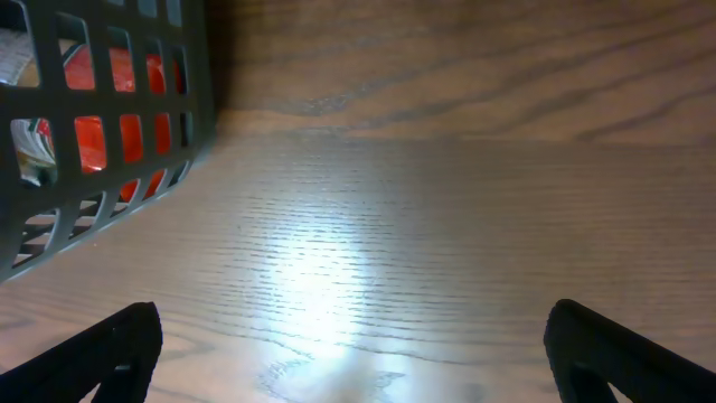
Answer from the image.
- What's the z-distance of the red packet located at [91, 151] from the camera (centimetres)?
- roughly 15.1 cm
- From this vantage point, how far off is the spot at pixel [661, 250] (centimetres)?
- roughly 22.1 cm
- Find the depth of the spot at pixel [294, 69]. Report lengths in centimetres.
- roughly 23.6 cm
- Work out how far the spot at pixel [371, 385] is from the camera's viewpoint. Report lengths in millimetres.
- roughly 289 mm
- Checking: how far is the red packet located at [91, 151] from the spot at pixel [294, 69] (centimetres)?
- roughly 12.9 cm
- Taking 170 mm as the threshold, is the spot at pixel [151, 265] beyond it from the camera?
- yes
